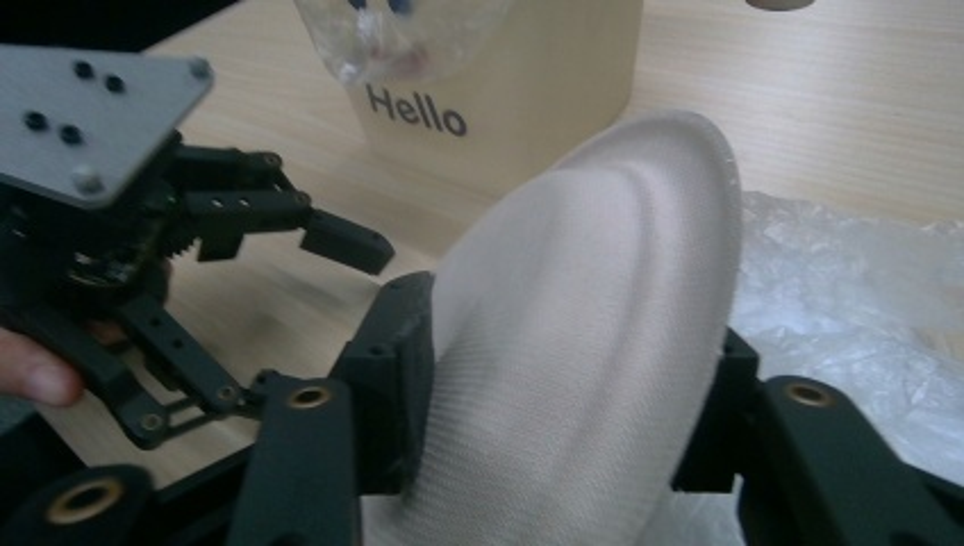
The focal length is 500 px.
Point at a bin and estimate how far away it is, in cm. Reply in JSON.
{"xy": [512, 78], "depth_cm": 21.7}
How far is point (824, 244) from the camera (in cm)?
22.5
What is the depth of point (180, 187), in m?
0.191
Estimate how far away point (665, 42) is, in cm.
36.9
